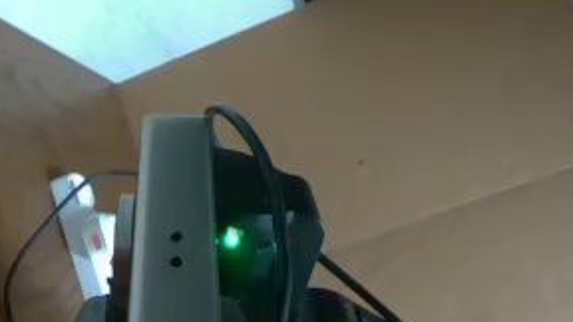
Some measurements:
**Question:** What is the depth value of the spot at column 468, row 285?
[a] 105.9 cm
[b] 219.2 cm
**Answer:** [a]

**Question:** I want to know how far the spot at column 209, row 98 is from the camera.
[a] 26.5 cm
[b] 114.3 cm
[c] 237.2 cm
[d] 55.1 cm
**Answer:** [b]

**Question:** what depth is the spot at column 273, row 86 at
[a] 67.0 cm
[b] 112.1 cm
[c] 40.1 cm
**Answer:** [b]

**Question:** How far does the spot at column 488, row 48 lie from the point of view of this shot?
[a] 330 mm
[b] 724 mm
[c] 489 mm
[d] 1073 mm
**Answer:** [d]

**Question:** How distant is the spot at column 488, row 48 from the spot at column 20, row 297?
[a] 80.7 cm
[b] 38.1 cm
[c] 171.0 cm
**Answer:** [a]

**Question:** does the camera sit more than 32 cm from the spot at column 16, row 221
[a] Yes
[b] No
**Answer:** [a]

